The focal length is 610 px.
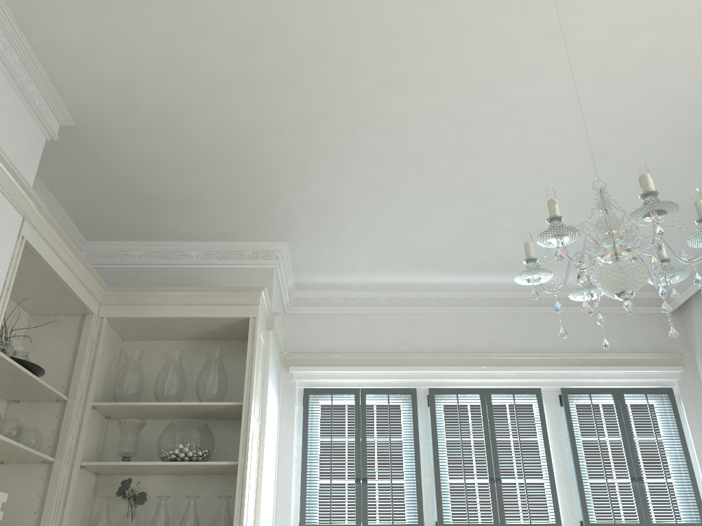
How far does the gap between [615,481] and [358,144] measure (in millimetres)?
3135

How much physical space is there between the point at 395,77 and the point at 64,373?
2.44m

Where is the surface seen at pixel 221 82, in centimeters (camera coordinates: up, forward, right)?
(87, 292, -62)

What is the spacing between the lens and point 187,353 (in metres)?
3.94

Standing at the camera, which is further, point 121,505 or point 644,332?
point 644,332

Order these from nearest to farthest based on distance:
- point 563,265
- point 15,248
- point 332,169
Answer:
point 15,248, point 332,169, point 563,265

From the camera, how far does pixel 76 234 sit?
4.13 meters

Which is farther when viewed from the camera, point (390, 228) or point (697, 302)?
point (697, 302)

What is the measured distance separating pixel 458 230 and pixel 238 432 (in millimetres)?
1947

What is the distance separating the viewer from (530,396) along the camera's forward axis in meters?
4.71

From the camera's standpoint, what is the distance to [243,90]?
297cm

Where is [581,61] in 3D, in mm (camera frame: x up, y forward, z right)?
(934, 2814, 1064)

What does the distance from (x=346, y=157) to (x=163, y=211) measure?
4.27 ft

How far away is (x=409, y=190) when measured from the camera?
3.72m

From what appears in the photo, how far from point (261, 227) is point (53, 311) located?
1.37m

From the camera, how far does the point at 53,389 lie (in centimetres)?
320

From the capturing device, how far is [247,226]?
161 inches

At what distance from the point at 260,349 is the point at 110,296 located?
96 centimetres

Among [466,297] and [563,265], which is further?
[466,297]

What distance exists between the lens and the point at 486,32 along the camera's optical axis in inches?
105

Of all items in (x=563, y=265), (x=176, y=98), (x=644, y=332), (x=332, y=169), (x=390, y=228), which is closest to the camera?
(x=176, y=98)

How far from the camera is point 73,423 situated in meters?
3.33

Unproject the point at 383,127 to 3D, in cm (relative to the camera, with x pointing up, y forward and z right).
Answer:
(72, 321, 17)
